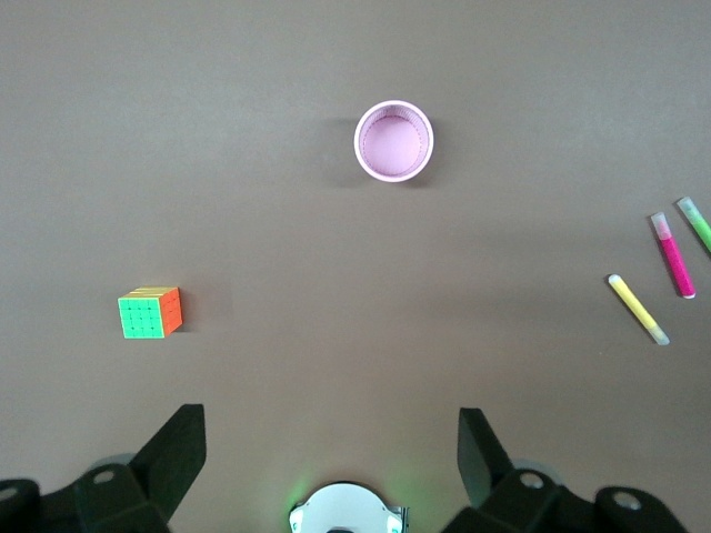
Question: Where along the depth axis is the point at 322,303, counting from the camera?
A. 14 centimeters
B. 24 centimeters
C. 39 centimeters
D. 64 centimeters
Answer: D.

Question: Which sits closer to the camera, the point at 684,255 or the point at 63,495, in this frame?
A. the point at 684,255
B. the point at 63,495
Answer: B.

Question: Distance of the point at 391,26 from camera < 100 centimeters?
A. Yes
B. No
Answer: A.

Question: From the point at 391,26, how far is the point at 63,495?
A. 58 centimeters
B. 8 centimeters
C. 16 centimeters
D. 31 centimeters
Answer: A.

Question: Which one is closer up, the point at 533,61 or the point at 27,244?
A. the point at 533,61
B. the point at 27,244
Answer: A.

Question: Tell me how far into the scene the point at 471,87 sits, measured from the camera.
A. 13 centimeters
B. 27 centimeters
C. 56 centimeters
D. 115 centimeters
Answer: C.

